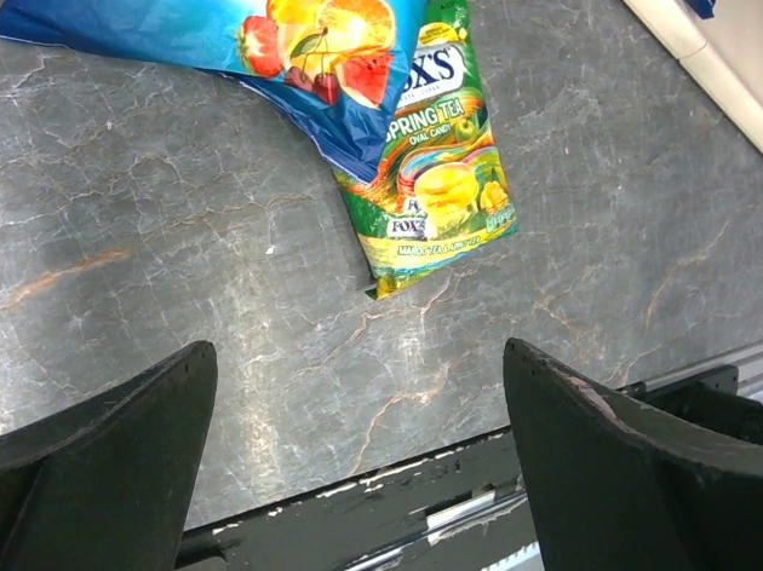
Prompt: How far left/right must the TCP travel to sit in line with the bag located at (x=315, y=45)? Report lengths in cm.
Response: left by 2.2

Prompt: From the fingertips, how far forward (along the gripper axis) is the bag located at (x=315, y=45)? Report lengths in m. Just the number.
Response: 0.180

